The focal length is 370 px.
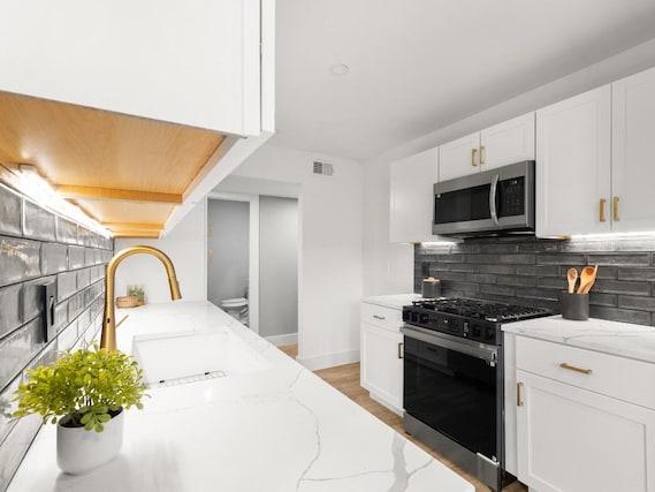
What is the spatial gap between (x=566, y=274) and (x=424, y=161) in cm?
134

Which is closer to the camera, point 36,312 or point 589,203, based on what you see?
point 36,312

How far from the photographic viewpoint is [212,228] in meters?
5.16

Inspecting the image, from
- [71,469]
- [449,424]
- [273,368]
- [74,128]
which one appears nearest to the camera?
[74,128]

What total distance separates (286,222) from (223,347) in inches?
140

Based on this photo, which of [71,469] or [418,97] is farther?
[418,97]

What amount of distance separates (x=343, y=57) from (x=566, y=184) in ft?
4.73

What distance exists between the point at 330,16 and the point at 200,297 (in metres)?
2.42

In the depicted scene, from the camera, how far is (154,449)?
0.69 metres

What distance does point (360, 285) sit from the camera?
14.3 ft

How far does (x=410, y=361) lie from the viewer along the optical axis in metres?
2.57

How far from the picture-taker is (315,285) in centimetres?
408

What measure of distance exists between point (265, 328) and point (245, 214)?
1639 mm

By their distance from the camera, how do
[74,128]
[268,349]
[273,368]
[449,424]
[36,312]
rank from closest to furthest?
1. [74,128]
2. [36,312]
3. [273,368]
4. [268,349]
5. [449,424]

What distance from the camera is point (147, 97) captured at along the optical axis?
39 cm

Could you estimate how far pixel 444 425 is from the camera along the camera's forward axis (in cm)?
227

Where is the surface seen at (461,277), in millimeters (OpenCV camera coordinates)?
(1104, 256, 2985)

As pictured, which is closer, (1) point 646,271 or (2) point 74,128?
(2) point 74,128

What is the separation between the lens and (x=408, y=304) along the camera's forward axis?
2.75m

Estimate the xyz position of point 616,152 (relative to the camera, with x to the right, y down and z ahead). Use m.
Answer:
(1.43, -0.46, 1.76)

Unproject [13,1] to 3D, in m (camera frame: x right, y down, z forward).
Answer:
(-0.28, -0.22, 0.34)

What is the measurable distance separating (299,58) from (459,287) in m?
2.09

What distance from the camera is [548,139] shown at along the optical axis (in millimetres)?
2060
